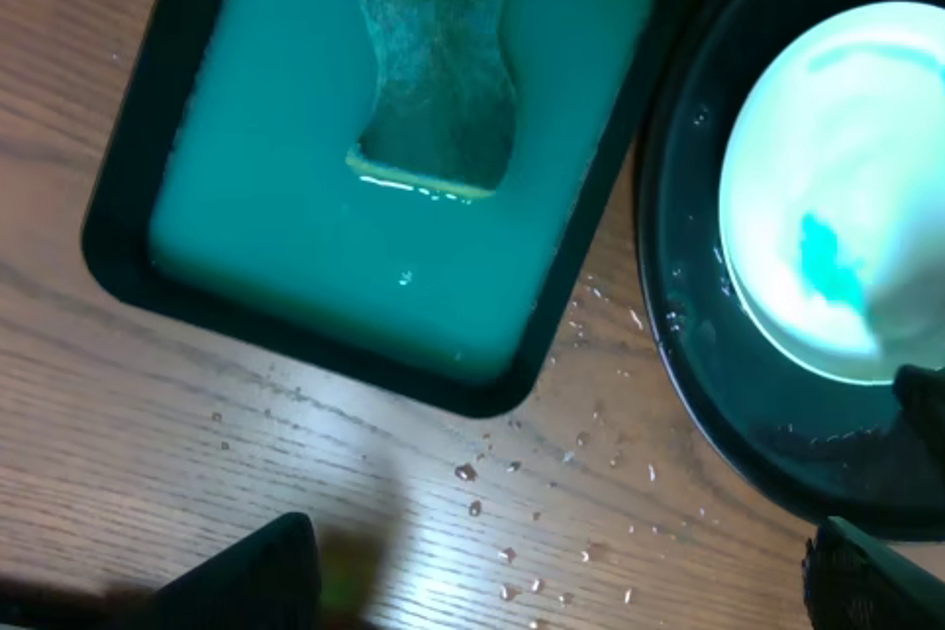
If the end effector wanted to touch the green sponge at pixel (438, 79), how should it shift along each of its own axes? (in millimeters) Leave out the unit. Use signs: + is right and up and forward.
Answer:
-52, 47, 215
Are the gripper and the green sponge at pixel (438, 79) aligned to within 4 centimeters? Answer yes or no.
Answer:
no
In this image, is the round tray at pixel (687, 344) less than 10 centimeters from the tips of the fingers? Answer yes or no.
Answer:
no
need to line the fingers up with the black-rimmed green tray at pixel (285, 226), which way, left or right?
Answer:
left
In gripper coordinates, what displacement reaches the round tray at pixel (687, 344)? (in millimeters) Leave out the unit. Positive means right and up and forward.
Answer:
63, -80, 217
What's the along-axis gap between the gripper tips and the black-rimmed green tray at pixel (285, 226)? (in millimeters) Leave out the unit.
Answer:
205
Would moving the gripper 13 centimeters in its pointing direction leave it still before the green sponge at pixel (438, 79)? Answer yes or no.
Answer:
yes
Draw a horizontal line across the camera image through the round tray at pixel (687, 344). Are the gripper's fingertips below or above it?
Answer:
below
